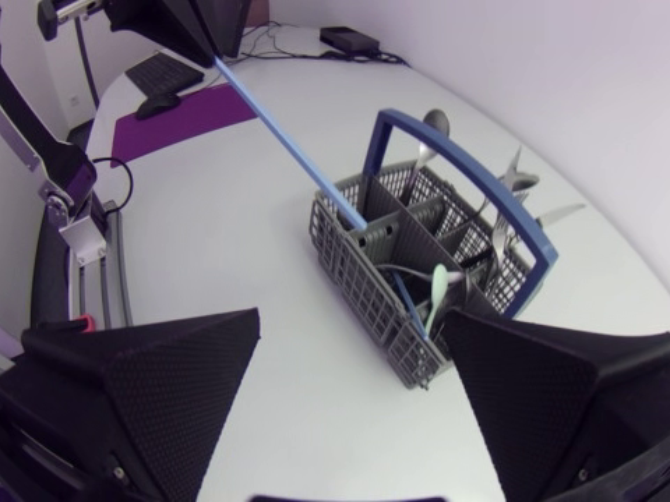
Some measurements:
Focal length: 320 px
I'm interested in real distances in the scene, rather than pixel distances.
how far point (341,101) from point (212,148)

approximately 33.1 cm

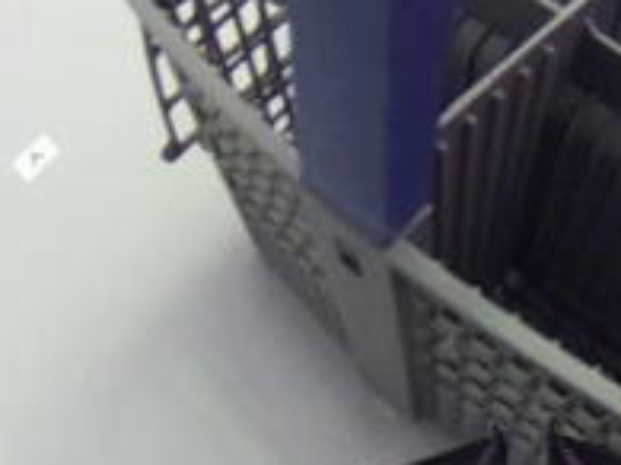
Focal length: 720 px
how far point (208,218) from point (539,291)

approximately 11.6 cm

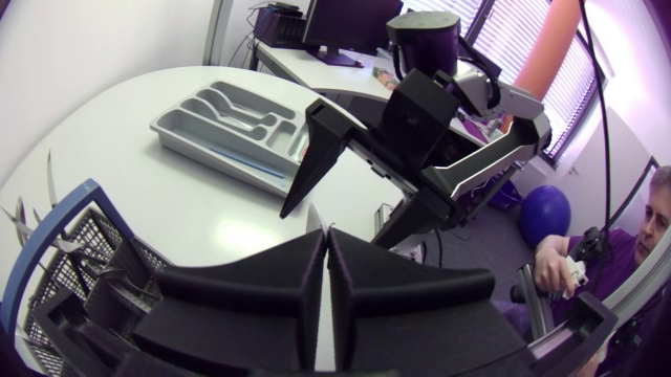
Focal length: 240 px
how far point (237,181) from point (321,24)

approximately 97.1 cm

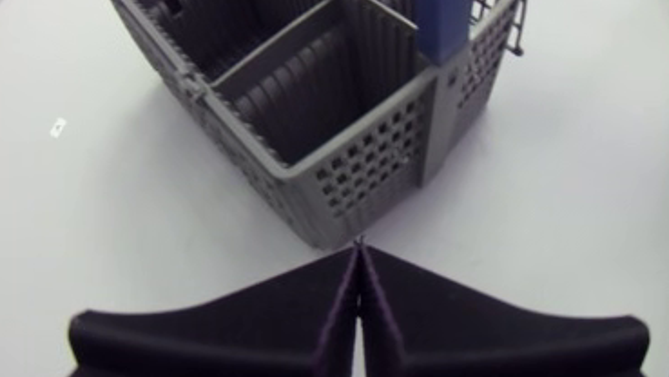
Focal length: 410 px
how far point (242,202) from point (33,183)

approximately 20.7 cm

